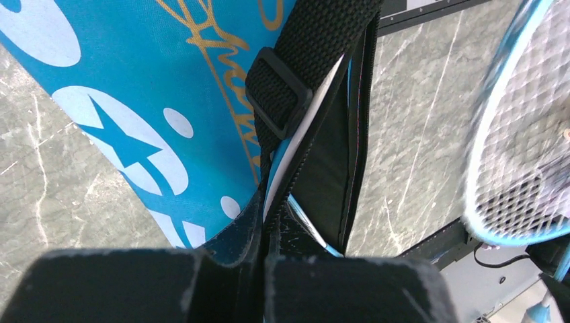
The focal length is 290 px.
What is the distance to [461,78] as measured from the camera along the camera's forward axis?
37.4 centimetres

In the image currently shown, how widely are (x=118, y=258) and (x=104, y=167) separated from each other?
9.70 inches

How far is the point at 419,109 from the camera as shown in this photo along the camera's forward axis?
0.37 m

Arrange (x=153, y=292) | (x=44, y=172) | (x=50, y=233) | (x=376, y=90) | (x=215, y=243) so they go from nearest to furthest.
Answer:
(x=153, y=292) → (x=215, y=243) → (x=44, y=172) → (x=50, y=233) → (x=376, y=90)

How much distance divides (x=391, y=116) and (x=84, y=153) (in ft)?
1.05

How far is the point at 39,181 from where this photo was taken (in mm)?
226

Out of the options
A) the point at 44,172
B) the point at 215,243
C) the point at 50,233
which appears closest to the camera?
the point at 215,243

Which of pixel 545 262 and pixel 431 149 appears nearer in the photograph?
pixel 431 149

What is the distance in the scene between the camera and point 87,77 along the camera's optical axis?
19.2 cm

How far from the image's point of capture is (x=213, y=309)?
0.04m

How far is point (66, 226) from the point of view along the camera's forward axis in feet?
0.82

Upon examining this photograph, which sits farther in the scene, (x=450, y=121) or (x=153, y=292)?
(x=450, y=121)

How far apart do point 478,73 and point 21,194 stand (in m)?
0.51

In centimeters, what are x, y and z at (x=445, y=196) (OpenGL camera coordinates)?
(26.9, -5.5, -48.1)

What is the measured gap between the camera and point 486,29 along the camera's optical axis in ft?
1.17

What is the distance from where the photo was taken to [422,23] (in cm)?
31.2

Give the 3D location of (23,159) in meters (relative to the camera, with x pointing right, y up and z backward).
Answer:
(-0.196, 0.003, -0.216)

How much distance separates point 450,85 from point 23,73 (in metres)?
0.43

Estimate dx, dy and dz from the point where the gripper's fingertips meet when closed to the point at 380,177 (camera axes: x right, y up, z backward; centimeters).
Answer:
(13.6, -0.2, -24.4)

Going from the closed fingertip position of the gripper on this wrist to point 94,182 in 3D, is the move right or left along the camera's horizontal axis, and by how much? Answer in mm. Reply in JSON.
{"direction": "left", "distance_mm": 155}

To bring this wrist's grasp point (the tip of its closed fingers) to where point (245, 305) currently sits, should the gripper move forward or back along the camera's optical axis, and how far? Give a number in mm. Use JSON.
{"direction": "back", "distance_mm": 92}

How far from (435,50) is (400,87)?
0.196 ft

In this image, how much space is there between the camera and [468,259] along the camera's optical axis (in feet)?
2.05

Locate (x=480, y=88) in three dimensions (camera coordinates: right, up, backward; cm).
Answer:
(27.2, 10.4, -39.9)

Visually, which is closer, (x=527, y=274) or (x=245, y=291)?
(x=245, y=291)

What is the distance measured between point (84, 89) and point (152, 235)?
0.15m

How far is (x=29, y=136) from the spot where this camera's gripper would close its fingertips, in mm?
195
